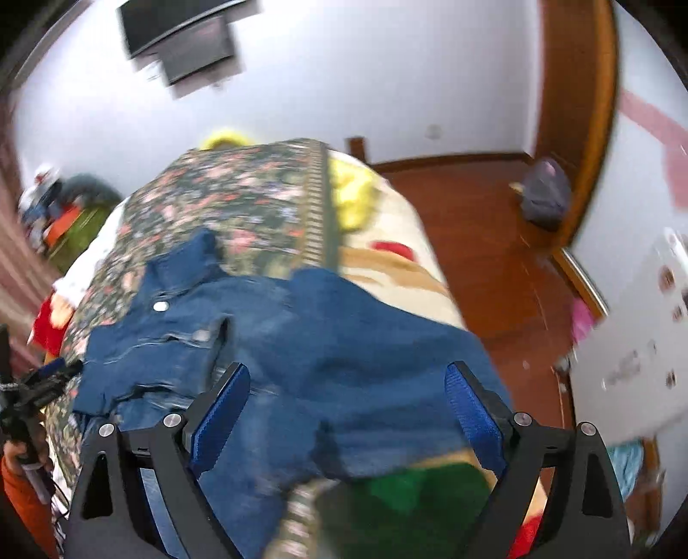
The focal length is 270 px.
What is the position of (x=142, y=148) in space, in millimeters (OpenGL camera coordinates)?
(-1271, 881, -1098)

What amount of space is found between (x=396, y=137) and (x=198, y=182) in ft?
4.222

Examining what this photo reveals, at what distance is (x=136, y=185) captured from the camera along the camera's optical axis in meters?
1.258

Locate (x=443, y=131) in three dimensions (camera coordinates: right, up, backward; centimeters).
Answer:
(64.4, 106.2, -145.1)

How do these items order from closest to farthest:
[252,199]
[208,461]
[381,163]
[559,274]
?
1. [208,461]
2. [252,199]
3. [559,274]
4. [381,163]

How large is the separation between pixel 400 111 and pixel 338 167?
47.28 inches

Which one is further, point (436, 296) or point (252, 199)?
point (252, 199)

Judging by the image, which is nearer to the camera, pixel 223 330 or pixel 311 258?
pixel 223 330

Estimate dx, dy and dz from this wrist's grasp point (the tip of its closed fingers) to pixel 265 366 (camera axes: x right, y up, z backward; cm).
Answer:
(-7.7, -3.5, -10.4)

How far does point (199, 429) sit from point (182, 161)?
3.037ft

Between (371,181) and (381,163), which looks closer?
(371,181)

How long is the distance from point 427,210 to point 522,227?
53.9 centimetres

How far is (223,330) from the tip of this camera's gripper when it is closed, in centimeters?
20.8

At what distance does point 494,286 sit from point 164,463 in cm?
115.0

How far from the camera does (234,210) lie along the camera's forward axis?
0.463 m

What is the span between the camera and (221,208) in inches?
18.63

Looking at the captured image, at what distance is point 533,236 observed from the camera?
109.8 cm

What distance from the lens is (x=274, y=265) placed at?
35.2 cm

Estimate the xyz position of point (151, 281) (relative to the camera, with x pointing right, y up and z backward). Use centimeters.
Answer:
(-34.9, 1.6, -37.8)

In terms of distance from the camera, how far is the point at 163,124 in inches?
41.08

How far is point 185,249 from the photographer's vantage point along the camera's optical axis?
1.209ft

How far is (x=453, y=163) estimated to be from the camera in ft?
5.302

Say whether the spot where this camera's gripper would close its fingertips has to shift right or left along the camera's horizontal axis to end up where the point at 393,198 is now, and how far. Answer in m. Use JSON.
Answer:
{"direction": "right", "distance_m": 0.105}

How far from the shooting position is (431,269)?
1.496ft

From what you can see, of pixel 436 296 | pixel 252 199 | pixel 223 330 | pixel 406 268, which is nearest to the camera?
pixel 223 330

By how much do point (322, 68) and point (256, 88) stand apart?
37.5 cm

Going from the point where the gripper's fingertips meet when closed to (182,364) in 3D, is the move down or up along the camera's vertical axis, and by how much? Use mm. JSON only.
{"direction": "down", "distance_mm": 51}
